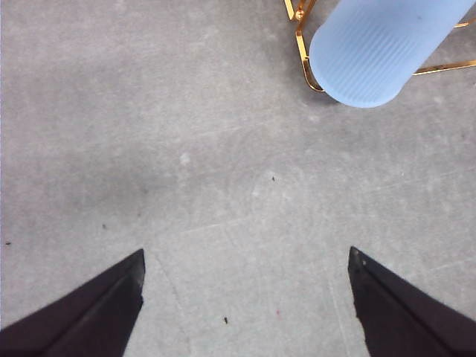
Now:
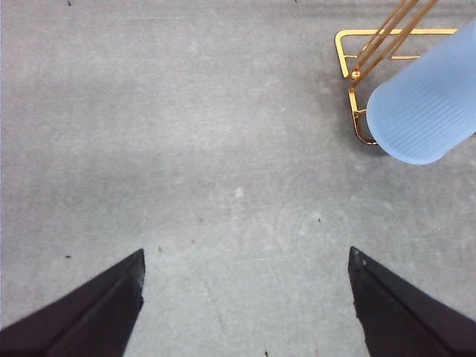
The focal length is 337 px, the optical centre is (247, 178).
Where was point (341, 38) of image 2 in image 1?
out of view
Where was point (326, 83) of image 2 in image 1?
[271, 29]
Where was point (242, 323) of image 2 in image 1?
[198, 291]
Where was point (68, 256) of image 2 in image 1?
[9, 243]
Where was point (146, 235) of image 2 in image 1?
[87, 213]
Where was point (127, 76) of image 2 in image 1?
[49, 44]
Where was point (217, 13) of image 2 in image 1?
out of view
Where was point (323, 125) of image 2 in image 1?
[271, 76]
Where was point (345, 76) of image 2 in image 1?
[291, 18]
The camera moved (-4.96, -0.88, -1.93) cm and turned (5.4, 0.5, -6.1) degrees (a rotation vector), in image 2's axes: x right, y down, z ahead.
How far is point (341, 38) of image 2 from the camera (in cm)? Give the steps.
In image 1: out of view, so can't triangulate
Estimated depth ≈ 37.6 cm
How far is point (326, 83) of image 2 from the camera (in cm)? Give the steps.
In image 1: (271, 29)
Lens distortion: small
With the camera's turn undone = (271, 29) rotated by (-5.4, -0.5, 6.1) degrees = (281, 69)
Shift in x = 281 − 326 = -45 px
Pixels from centre = 281 − 247 = 34 px
Depth = (focal length × move right − pixels from centre × move ahead) ÷ shift = (337 × (-4.96) − 34 × (-1.93)) ÷ (-45) = (-1671.52 − (-65.62)) ÷ (-45) = -1605.9 ÷ (-45) = 35.7 cm
